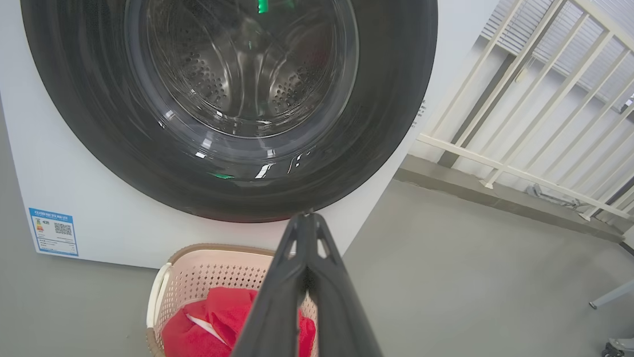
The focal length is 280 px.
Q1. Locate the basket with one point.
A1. <191, 269>

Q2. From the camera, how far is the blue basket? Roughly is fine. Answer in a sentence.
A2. No blue basket in view, so I can't say.

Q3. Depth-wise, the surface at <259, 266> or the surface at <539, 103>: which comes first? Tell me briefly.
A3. The surface at <259, 266>, I think.

